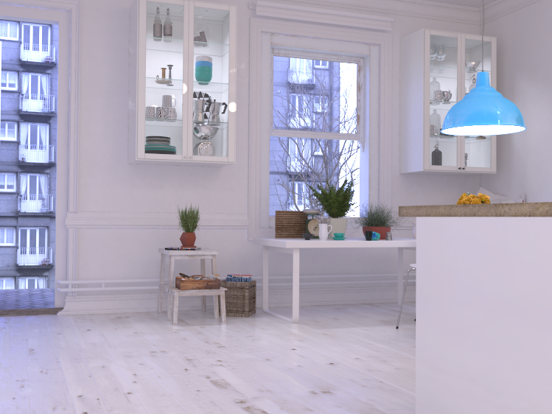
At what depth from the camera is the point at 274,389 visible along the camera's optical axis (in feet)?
9.87

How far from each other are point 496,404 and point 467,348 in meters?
0.22

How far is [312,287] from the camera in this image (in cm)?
604

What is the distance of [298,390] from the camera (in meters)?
3.00

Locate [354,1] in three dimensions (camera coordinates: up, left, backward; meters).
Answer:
(1.94, -0.74, -6.22)

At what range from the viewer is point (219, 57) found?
532 cm

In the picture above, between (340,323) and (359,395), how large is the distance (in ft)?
6.58

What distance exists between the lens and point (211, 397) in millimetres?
2851

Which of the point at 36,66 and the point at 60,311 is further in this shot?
the point at 36,66

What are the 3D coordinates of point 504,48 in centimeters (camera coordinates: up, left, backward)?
(154, -221, -644)

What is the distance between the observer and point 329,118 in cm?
629

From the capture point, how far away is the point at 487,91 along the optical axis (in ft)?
14.7

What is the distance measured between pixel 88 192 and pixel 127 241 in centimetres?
52

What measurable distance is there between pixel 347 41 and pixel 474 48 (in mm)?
1201

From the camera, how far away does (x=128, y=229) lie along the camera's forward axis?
17.8 feet

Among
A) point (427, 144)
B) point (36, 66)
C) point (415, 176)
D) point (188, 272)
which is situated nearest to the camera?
point (188, 272)

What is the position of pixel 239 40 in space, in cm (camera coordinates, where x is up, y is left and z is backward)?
(148, 33, -581)

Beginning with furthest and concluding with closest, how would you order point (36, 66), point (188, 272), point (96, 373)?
point (36, 66)
point (188, 272)
point (96, 373)

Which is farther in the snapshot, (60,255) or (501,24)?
(501,24)

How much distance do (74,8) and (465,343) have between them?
4270mm

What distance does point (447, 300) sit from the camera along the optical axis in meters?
2.46

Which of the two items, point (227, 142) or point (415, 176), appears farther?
point (415, 176)

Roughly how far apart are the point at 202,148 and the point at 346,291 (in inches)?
78.1
